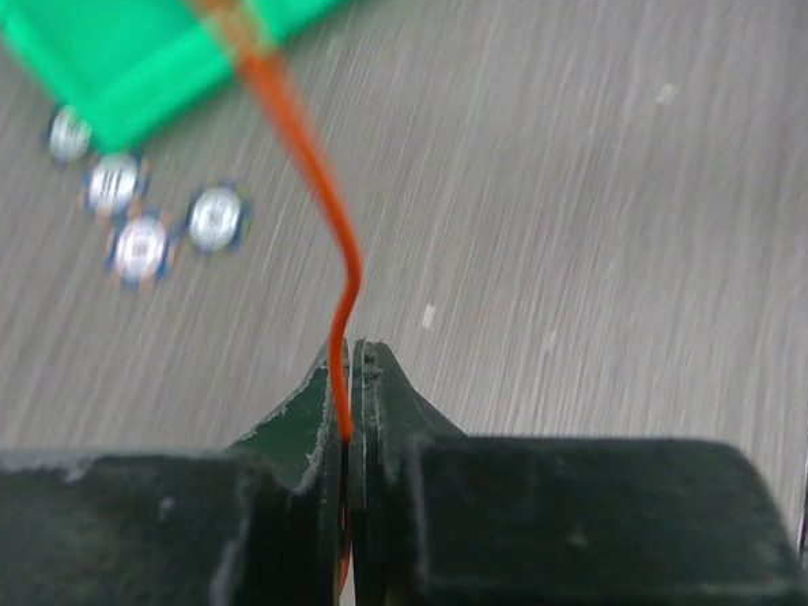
Prompt: To shove the green tray located at (87, 14) toward the middle of the image, which side of it do you press on, right or left?
Response: left

Prompt: If one sentence says the green tray located at (87, 14) is not left of centre and another says the green tray located at (87, 14) is not right of centre, which sentence is wrong, the second or the first?
Response: the first

